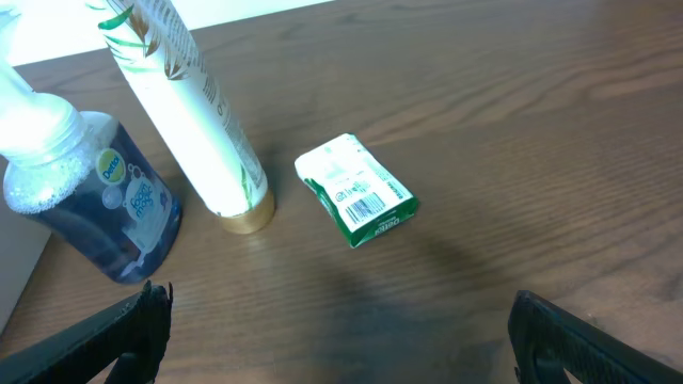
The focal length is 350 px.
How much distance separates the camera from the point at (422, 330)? 204 mm.
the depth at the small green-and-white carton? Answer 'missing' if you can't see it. 242 mm.
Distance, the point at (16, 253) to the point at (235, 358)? 200 mm.
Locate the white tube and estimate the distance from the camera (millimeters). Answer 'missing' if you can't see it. (193, 118), 189 mm
